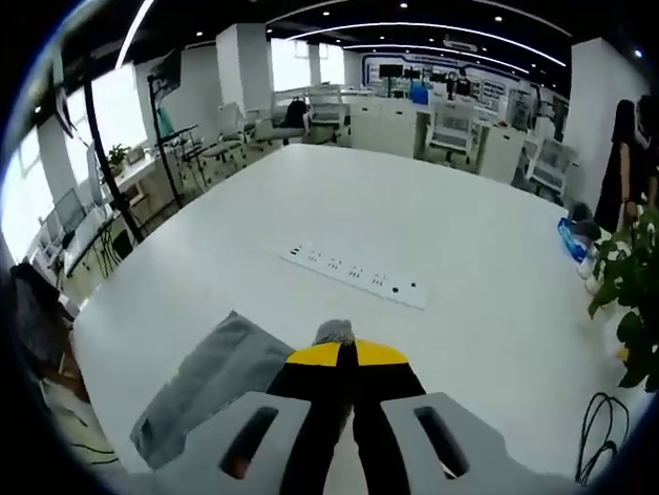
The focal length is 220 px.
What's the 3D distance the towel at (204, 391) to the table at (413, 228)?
Close to 19 in.
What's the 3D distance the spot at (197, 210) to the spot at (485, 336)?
Close to 30 in.
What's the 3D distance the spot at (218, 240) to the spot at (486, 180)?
Close to 34 in.
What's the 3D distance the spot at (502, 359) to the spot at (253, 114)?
Close to 153 in.
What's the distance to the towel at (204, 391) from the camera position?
The towel at (204, 391) sits about 9 in away.
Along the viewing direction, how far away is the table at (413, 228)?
Depth: 18 in.
